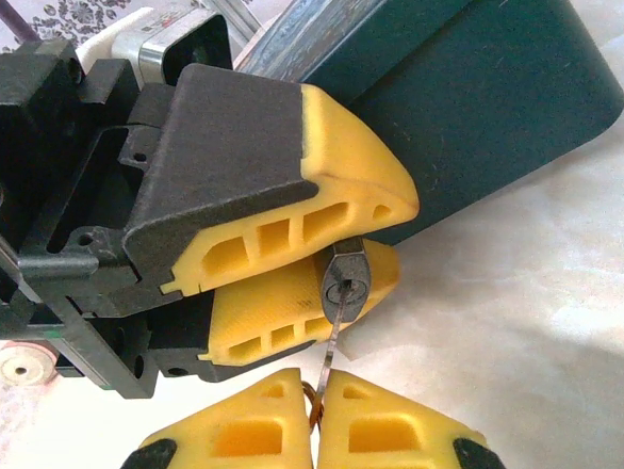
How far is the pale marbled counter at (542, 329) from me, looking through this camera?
about 4.9 inches
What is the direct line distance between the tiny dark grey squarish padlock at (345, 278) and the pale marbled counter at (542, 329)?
about 2.6 inches
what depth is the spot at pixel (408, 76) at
about 4.6 inches
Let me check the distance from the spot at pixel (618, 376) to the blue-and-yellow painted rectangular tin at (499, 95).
about 3.2 inches
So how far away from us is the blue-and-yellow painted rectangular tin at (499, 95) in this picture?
about 4.8 inches
